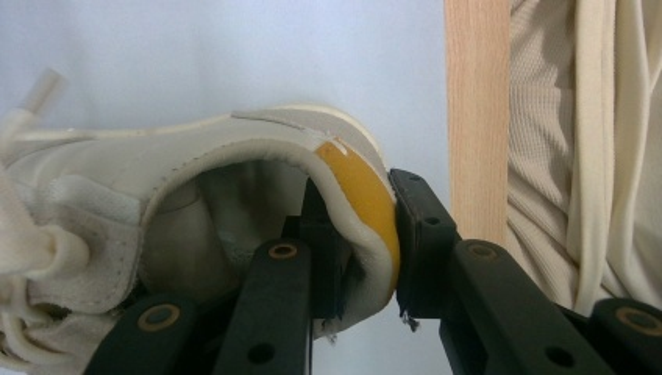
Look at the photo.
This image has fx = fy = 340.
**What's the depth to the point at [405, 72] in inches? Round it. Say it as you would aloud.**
Five inches

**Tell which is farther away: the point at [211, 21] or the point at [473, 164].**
The point at [473, 164]

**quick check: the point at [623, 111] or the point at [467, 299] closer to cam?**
The point at [467, 299]

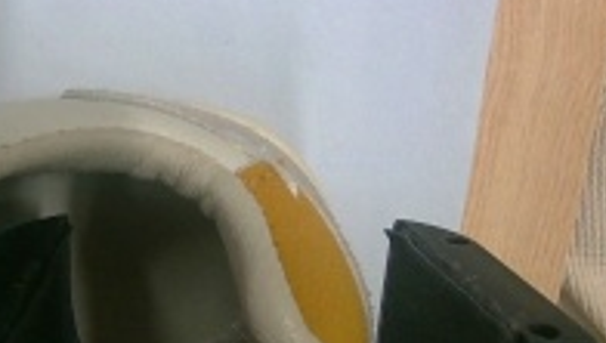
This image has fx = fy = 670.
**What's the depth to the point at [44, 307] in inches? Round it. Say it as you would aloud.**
Three inches

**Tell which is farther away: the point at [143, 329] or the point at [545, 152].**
The point at [545, 152]

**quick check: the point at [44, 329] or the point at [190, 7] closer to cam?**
The point at [44, 329]

